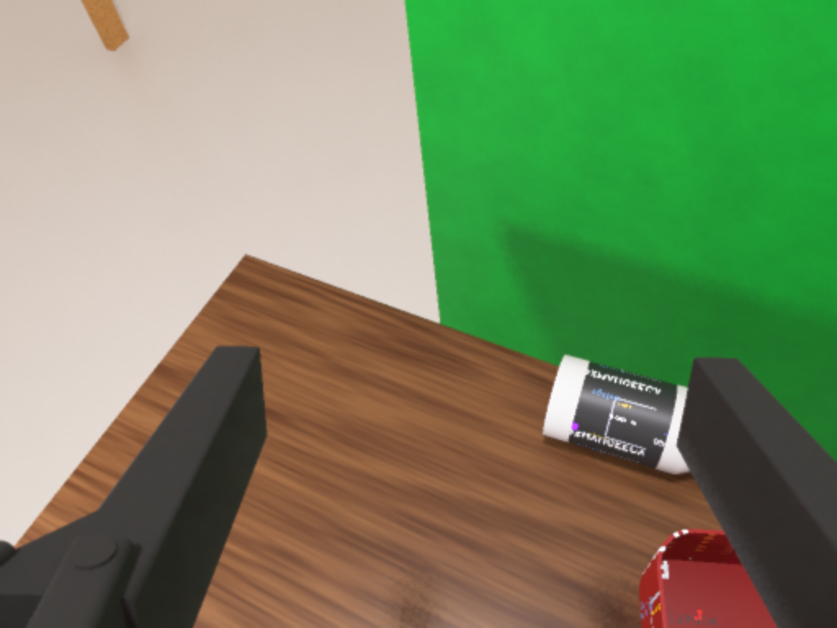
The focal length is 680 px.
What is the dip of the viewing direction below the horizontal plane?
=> 55°.
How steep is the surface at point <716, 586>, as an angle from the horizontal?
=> 0°.
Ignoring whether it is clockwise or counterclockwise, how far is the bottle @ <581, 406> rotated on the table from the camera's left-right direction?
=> 21°.
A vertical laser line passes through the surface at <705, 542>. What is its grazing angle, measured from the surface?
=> 0°.
